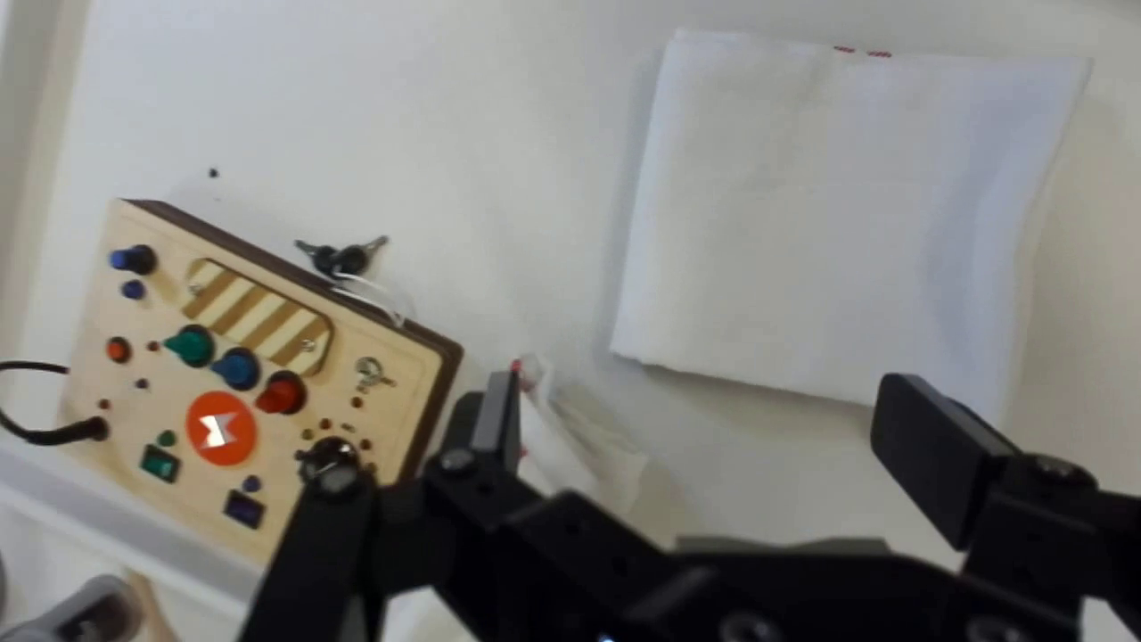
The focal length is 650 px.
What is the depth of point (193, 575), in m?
0.373
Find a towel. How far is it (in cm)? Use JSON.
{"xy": [845, 176], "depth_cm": 29.0}
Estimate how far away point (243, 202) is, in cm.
35.7
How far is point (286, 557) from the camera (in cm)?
9.3
